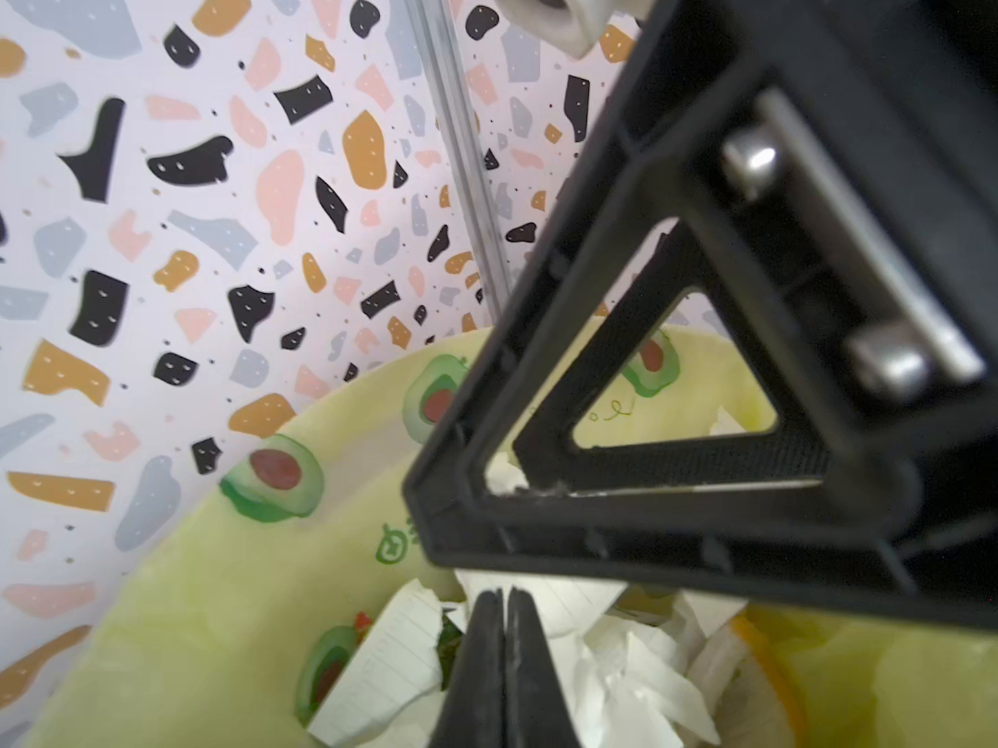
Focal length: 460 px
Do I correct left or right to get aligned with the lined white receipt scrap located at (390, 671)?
left
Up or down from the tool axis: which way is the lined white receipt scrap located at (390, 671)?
down
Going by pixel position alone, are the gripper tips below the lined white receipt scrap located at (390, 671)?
no
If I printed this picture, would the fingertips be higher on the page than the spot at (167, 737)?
yes
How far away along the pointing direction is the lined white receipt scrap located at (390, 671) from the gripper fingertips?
roughly 6.7 cm
